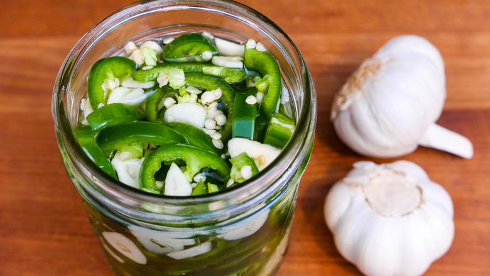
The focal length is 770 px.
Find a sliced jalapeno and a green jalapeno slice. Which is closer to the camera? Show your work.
Sliced jalapeno: at (193, 68), depth ≈ 27.6 cm
Green jalapeno slice: at (179, 153), depth ≈ 24.7 cm
Compare the depths: 24.7 < 27.6
Closer to the camera: green jalapeno slice
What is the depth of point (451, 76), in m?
0.369
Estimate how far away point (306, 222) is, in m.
0.332
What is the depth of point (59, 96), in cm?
25.5
